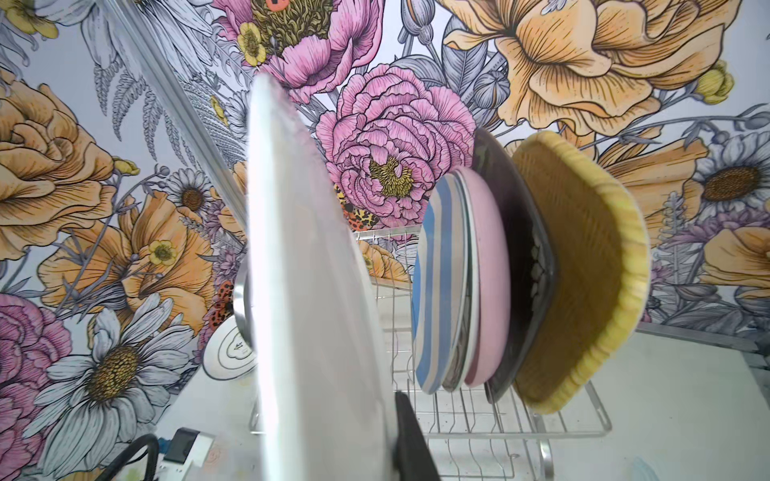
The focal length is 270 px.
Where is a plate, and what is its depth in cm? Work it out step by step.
Pixel: (447, 217)
Edges: (428, 393), (452, 173)
Size in the image = √((452 − 428)² + (393 − 173)²) = 221 px
Physical size ≈ 18.4 cm
Distance = focal length × physical size / size in the image = 270 × 18.4 / 221 = 22.5 cm
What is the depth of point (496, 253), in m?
0.181
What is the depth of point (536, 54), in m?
0.367
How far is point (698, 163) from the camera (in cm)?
38.0
